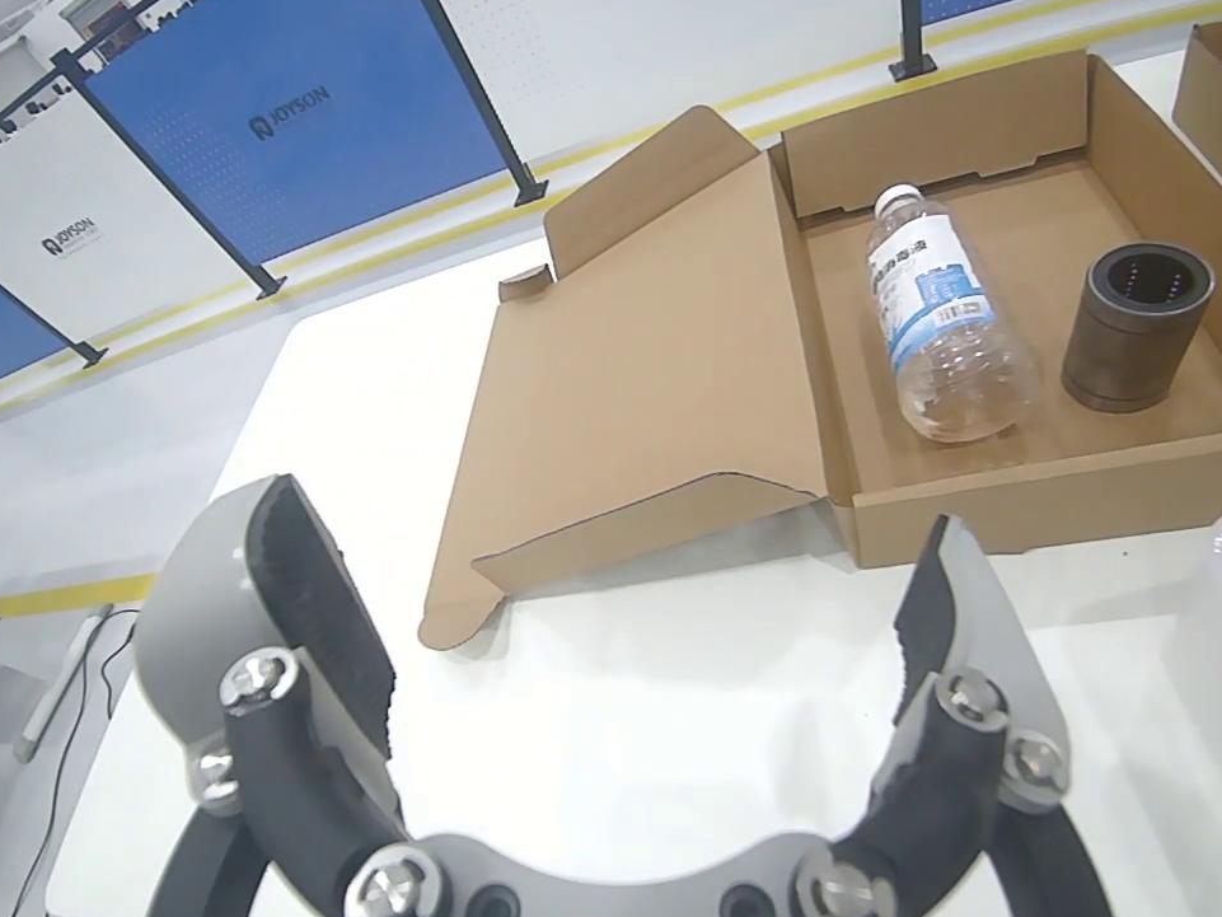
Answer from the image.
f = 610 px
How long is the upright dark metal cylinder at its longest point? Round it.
Around 8 centimeters
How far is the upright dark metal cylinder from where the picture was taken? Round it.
Around 27 centimeters
